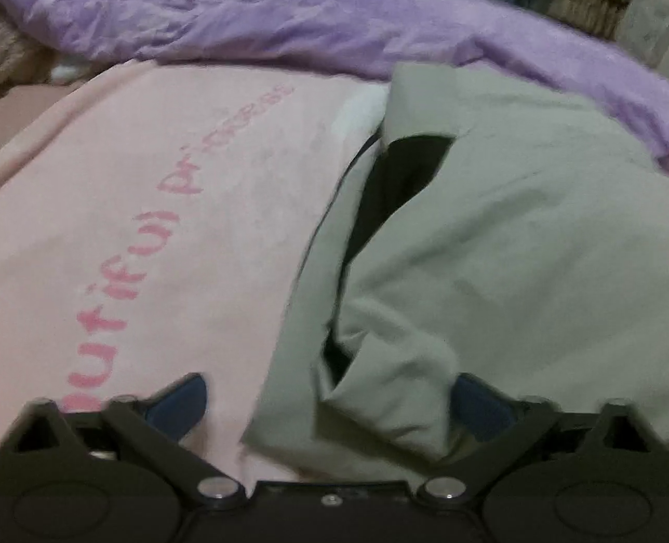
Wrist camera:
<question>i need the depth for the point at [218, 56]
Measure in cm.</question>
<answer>42.9 cm</answer>
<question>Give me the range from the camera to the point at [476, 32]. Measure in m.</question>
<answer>0.440 m</answer>
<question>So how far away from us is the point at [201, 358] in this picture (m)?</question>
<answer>0.180 m</answer>
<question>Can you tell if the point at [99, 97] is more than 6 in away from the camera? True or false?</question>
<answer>true</answer>
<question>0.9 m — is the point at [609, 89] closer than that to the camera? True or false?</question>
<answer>true</answer>
